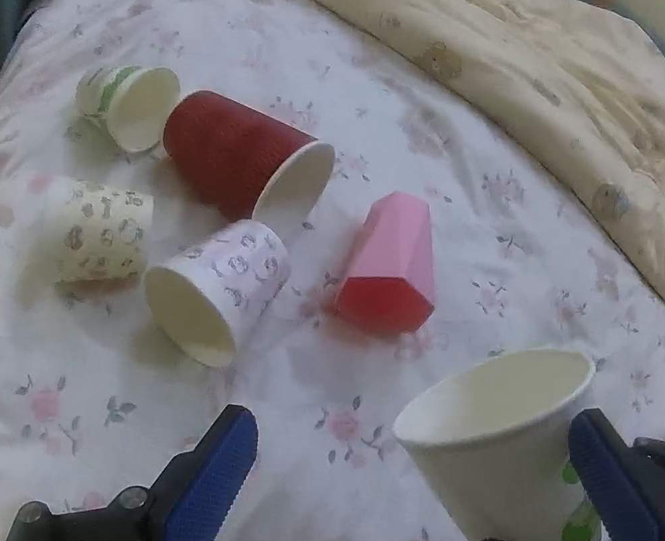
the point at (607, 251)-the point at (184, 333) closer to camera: The point at (184, 333)
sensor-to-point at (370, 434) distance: 10.1 inches
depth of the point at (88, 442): 7.6 inches
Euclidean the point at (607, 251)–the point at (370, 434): 15.2 inches
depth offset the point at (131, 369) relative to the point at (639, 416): -3.4 inches
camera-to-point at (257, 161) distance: 10.0 inches
